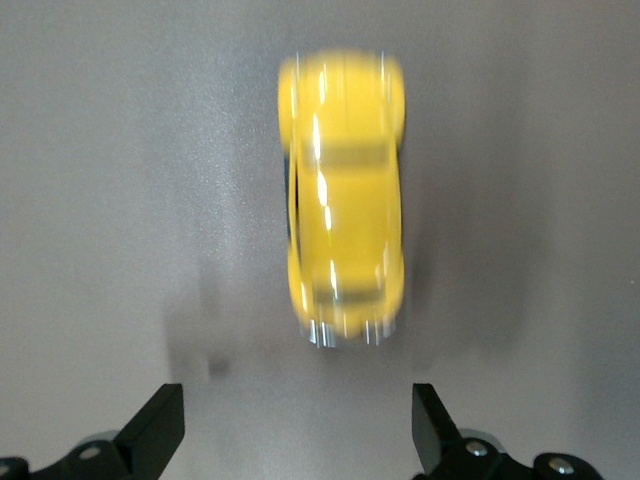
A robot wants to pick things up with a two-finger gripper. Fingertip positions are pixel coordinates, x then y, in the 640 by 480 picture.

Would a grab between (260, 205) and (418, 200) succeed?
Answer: Yes

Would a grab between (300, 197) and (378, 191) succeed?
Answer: No

